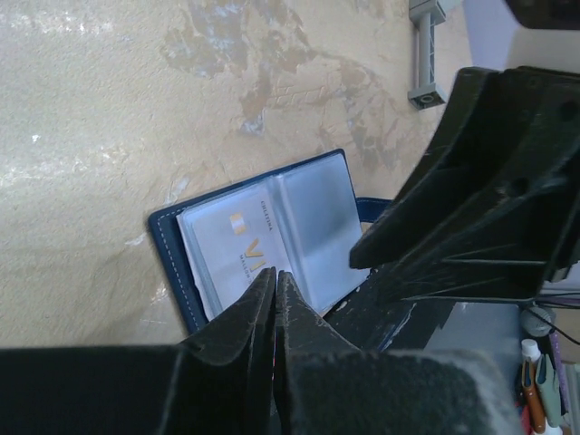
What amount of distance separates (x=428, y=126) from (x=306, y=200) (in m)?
0.274

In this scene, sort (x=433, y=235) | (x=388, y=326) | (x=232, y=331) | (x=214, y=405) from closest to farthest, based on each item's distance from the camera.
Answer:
1. (x=214, y=405)
2. (x=232, y=331)
3. (x=433, y=235)
4. (x=388, y=326)

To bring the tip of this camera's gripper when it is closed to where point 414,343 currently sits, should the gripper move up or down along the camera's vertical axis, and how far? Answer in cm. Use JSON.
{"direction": "down", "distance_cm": 9.5}

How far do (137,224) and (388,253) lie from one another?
0.426 feet

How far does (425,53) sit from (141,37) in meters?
0.330

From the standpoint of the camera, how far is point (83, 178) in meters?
0.143

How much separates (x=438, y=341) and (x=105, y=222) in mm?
362

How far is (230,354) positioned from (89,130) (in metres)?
0.125

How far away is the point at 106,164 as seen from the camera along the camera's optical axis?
0.492 feet

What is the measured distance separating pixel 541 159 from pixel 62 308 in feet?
0.651

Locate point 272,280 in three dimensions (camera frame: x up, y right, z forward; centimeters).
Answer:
(-2.2, -0.9, 12.9)

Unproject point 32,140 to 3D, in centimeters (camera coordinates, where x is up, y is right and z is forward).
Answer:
(3.0, -9.9, 13.1)

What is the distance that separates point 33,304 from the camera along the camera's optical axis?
12.7 cm

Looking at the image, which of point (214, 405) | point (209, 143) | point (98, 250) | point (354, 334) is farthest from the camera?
point (354, 334)

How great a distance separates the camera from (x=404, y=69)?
38.8 centimetres

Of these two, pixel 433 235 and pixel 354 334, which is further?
pixel 354 334

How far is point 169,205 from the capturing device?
0.170 meters

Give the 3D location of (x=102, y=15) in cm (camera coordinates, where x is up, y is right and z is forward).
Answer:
(9.0, -8.5, 15.3)

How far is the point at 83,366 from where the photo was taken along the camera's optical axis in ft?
0.104

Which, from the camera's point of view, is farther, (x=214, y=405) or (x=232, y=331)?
(x=232, y=331)

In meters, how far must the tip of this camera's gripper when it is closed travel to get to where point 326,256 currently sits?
0.093

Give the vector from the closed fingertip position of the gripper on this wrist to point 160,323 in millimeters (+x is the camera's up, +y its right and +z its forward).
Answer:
(-24, -54, 15)

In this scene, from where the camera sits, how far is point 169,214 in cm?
16.4

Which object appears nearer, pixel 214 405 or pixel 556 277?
pixel 214 405

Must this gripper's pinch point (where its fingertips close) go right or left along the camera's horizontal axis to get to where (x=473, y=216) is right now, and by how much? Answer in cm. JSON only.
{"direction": "right", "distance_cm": 8.7}

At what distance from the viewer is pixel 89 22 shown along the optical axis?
0.488ft

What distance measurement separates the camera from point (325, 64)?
0.908 ft
